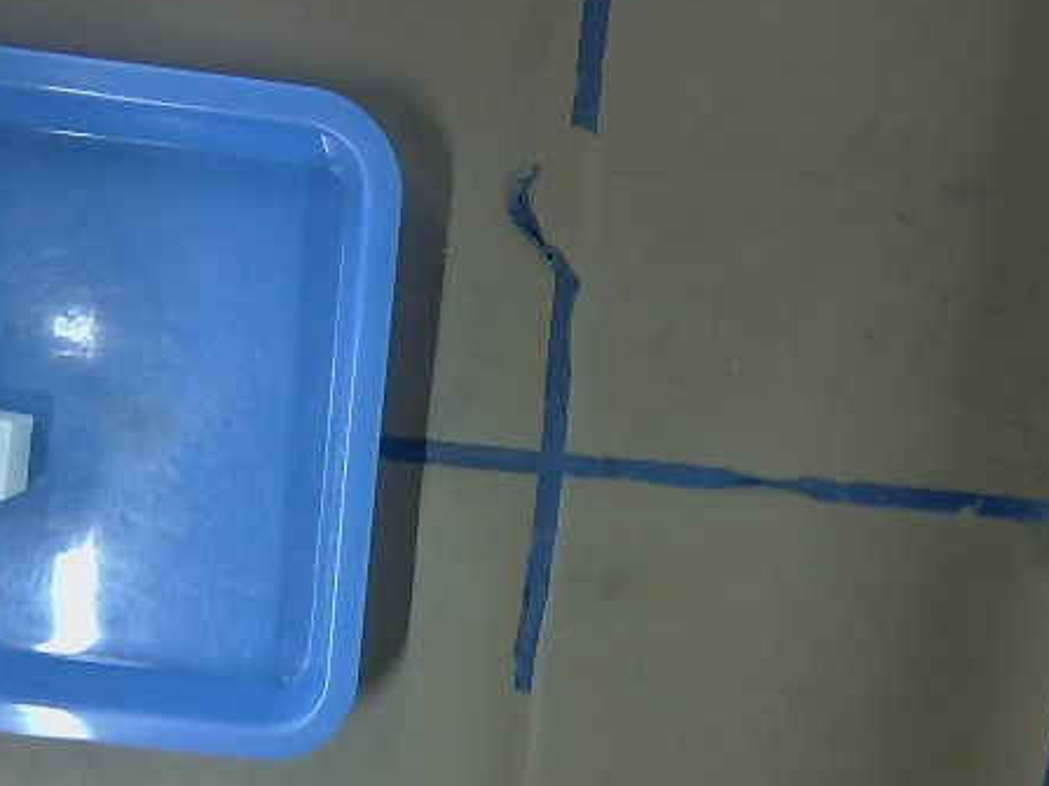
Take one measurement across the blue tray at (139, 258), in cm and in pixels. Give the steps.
Real size ≈ 26.4 cm
Edges: (57, 736), (117, 65)
Size in pixels = √((117 - 57)² + (736 - 65)²) = 674 px
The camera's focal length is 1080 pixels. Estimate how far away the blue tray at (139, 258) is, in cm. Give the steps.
Distance from the camera = focal length × real size / size in pixels = 1080 × 26.4 / 674 = 42.3 cm
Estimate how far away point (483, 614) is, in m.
0.462
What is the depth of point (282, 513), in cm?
45.2
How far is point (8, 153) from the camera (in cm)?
42.2
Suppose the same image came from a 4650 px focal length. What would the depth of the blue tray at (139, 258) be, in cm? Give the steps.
Distance from the camera = focal length × real size / size in pixels = 4650 × 26.4 / 674 = 182.1 cm
